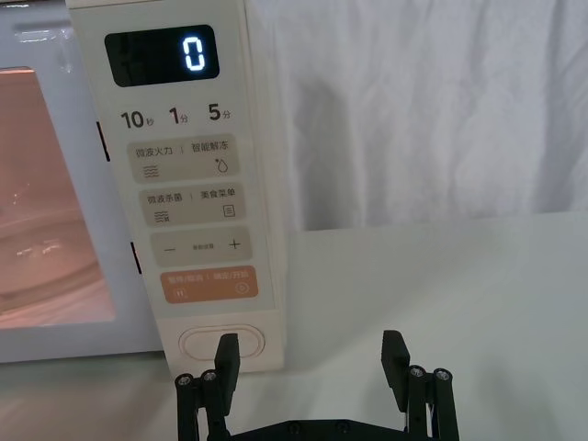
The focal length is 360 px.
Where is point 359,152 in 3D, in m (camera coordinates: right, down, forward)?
(0.098, -0.104, 0.532)

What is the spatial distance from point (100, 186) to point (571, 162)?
62.5 cm

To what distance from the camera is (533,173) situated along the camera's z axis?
0.543 meters

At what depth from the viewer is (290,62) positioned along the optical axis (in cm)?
48.4

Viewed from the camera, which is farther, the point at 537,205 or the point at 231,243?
the point at 537,205

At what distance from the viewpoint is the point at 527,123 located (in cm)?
51.4

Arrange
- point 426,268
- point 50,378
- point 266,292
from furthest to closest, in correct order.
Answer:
point 426,268 → point 50,378 → point 266,292

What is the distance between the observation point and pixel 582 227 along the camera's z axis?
44.6cm

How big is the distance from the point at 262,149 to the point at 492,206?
1.622 feet

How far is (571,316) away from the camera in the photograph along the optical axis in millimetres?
303

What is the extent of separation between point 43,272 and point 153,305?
182 millimetres

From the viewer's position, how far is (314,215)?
0.570 metres

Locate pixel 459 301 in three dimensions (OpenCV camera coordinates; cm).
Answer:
(15.4, 7.3, 33.3)

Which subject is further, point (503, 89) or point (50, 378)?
point (503, 89)

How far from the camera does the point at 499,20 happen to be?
46.5 cm

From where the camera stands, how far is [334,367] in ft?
0.889

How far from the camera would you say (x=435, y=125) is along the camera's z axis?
0.517 meters

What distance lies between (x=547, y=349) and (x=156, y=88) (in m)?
0.322

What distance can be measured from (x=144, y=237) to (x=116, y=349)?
117mm

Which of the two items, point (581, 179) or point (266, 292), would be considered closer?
point (266, 292)

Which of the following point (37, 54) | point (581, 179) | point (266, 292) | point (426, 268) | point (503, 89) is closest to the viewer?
point (37, 54)

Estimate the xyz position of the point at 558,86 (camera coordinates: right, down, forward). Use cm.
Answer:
(36.6, -18.8, 49.4)

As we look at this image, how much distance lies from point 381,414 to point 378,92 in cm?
41.0
